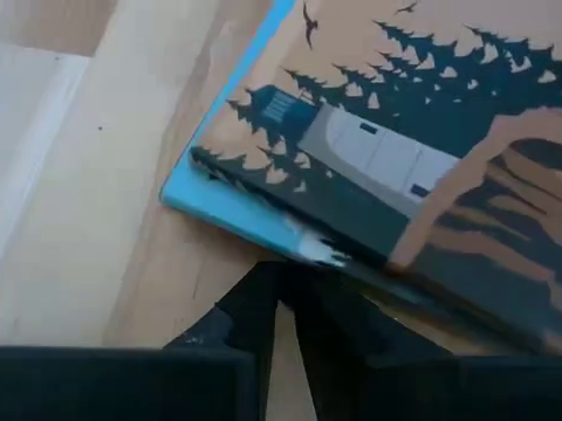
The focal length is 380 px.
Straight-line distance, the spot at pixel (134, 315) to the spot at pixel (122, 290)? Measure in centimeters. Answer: 0.8cm
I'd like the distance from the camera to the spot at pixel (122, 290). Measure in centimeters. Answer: 10.3cm
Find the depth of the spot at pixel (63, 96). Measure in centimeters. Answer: 12.3cm
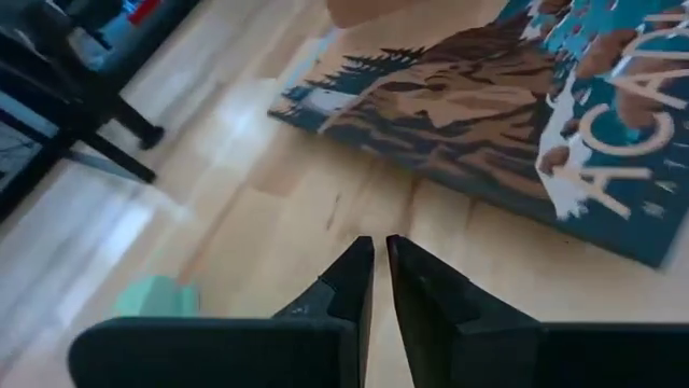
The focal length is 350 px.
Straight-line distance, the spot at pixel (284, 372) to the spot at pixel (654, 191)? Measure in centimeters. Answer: 14.1cm
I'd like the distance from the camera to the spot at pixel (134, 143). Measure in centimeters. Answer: 36.3cm
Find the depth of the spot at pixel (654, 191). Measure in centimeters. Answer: 11.9cm
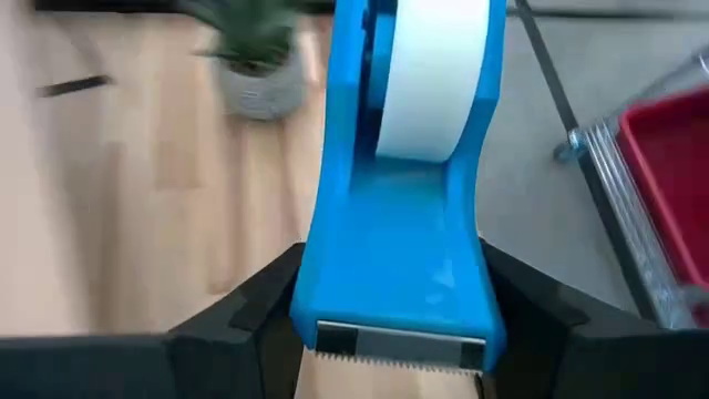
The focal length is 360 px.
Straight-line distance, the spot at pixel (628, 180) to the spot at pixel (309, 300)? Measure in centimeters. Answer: 143.4cm
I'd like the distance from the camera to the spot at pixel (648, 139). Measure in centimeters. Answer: 112.5cm
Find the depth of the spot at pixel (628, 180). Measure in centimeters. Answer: 117.2cm
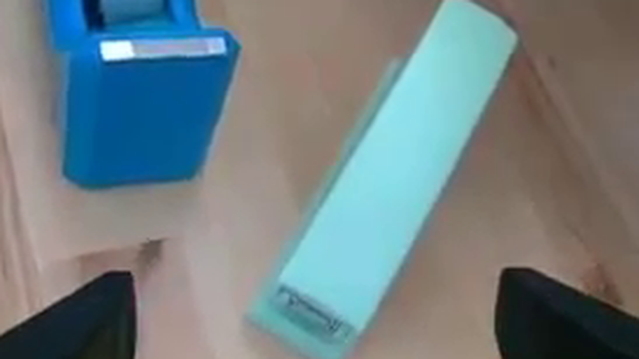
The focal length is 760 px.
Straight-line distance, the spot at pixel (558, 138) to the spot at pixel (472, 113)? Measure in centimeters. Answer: 8.7cm
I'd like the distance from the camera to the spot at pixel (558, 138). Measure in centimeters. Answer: 31.0cm
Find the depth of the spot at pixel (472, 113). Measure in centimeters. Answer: 23.8cm
